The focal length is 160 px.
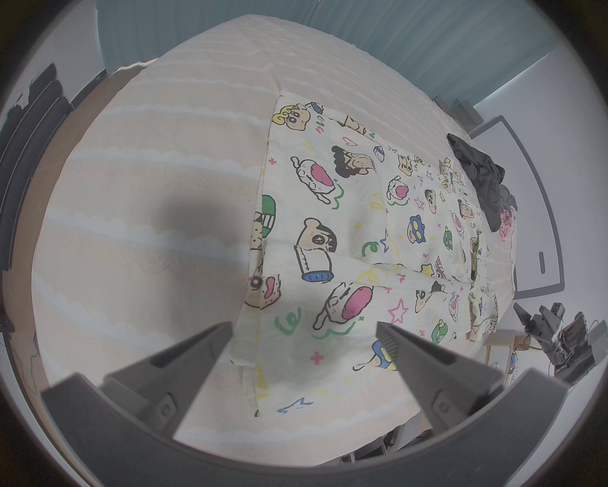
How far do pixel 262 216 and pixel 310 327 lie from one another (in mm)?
94

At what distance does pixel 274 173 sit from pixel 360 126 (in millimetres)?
164

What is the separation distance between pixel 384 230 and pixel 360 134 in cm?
16.2

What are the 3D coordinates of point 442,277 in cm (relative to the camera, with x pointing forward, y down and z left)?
(19.3, 4.9, -20.3)

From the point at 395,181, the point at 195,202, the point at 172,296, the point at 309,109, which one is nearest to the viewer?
the point at 172,296

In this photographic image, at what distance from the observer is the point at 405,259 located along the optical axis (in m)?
0.176

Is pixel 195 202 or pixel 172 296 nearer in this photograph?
pixel 172 296

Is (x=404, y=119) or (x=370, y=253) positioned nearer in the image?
(x=370, y=253)

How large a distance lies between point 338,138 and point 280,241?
0.169m

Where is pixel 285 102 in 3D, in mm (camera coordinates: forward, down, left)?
(167, -178, 23)

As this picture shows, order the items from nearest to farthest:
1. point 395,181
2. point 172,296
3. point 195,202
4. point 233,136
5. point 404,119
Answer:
point 172,296, point 195,202, point 233,136, point 395,181, point 404,119

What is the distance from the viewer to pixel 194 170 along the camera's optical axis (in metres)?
0.125

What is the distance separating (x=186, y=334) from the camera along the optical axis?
9.3 cm

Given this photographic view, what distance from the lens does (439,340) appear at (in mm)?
154

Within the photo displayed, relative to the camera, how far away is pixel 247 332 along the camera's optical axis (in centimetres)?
10.1

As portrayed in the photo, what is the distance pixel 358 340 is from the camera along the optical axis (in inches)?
4.63

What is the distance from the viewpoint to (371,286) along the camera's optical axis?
123 mm

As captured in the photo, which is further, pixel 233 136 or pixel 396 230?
pixel 396 230

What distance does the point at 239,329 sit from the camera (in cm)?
10.3

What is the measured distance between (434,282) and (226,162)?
24.8 centimetres

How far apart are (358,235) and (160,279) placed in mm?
173

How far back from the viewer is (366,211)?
16.1 cm

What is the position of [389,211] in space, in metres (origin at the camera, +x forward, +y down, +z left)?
(0.193, -0.042, -0.110)
